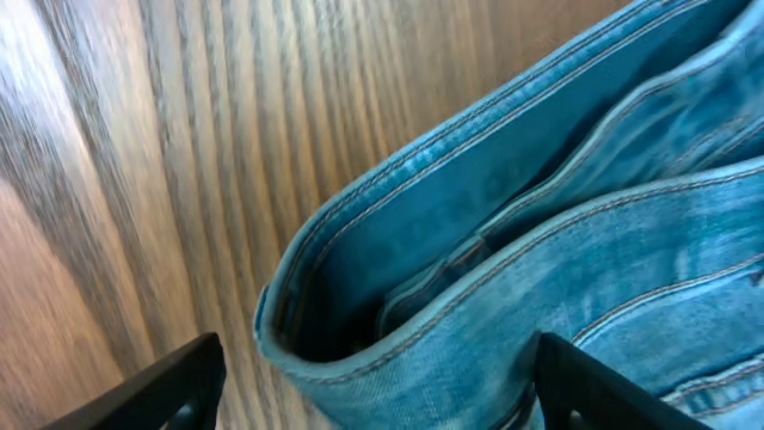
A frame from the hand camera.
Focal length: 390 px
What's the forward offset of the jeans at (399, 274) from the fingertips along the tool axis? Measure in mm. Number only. 26
